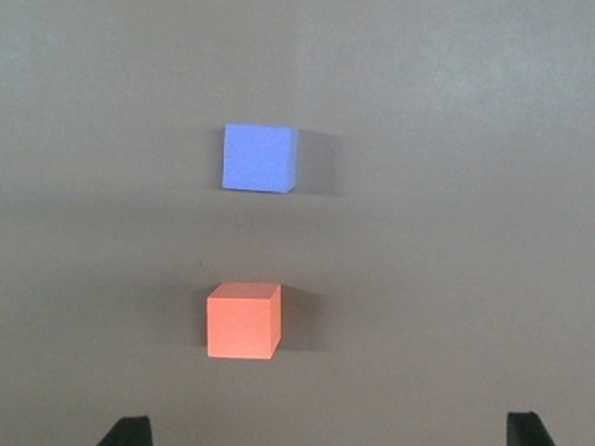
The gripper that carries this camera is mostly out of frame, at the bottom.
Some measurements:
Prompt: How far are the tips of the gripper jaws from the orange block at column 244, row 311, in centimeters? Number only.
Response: 43.2

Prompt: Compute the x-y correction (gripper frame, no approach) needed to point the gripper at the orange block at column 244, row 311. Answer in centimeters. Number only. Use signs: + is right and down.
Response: [-10.7, 9.0]

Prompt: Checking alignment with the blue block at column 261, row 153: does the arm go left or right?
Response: left

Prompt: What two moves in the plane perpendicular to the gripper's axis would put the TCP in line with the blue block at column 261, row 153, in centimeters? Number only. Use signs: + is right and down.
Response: [-8.6, -6.3]

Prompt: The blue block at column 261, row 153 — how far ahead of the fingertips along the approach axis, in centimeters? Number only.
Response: 40.1

